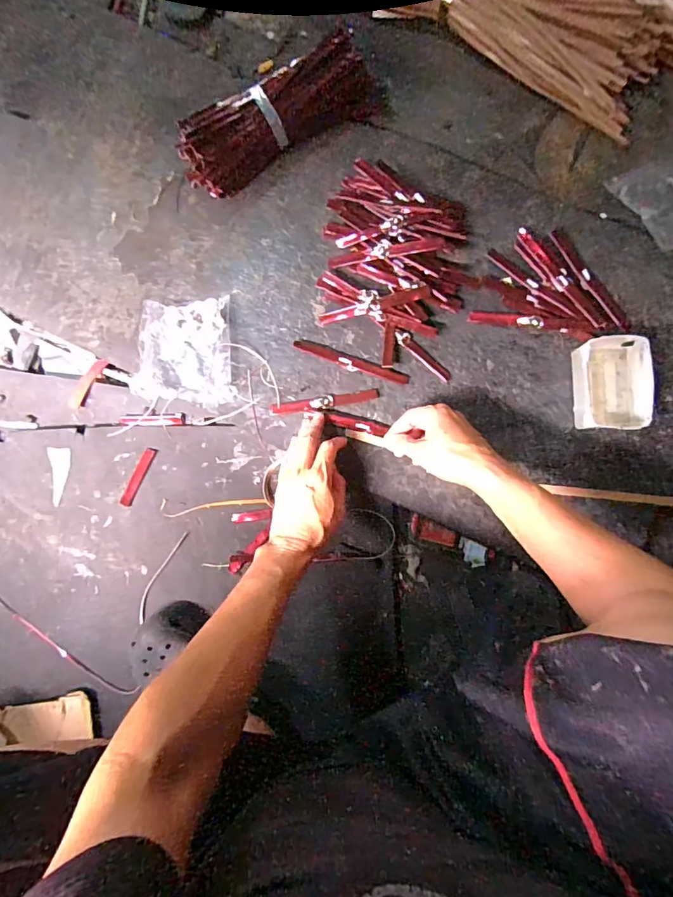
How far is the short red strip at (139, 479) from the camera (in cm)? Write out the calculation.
Endpoints: (152, 448), (123, 506)
Real size ≈ 8.7 cm
Apparent size = √((152 − 123)² + (506 − 448)²) = 65 px
Focal length ≈ 450 px
Distance from the camera = focal length × real size ÷ apparent size = 450 × 8.7 ÷ 65 = 60.2 cm
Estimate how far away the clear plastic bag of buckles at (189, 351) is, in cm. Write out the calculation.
Endpoints: (205, 299), (205, 408)
Real size ≈ 14.4 cm
Apparent size = 408 − 299 = 109 px
Distance from the camera = focal length × real size ÷ apparent size = 450 × 14.4 ÷ 109 = 59.4 cm
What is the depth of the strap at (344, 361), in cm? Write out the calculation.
Endpoints: (293, 341), (408, 382)
Real size ≈ 15.6 cm
Apparent size = √((408 − 293)² + (382 − 341)²) = 122 px
Distance from the camera = focal length × real size ÷ apparent size = 450 × 15.6 ÷ 122 = 57.5 cm
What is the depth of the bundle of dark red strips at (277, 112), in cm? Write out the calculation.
Endpoints: (188, 173), (367, 68)
Real size ≈ 26.7 cm
Apparent size = √((367 − 188)² + (173 − 68)²) = 208 px
Distance from the camera = focal length × real size ÷ apparent size = 450 × 26.7 ÷ 208 = 57.8 cm
